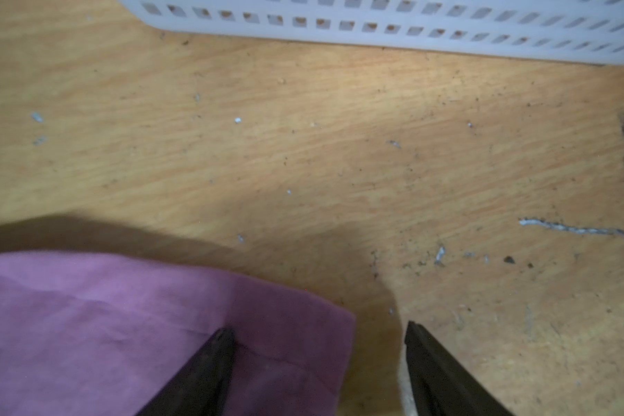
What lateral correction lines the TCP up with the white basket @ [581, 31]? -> 12.2 cm right
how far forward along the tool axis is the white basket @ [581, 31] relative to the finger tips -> ~6.7 cm
